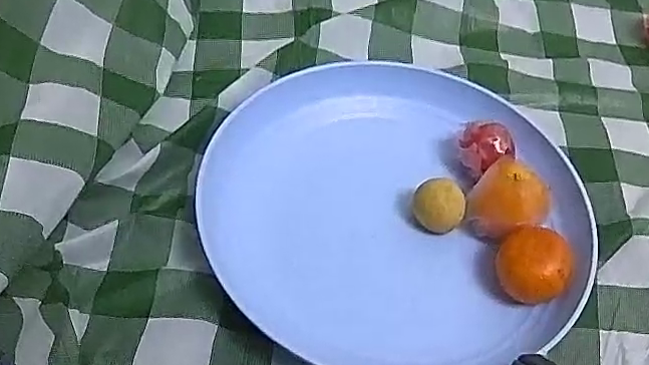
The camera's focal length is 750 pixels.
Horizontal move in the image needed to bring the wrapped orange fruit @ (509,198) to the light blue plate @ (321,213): left.
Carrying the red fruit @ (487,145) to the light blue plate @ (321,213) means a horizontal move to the left in the frame.
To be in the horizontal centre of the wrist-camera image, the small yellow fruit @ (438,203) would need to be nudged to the left.
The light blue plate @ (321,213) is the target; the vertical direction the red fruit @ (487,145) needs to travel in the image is down.
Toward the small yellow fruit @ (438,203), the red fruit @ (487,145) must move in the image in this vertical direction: down.
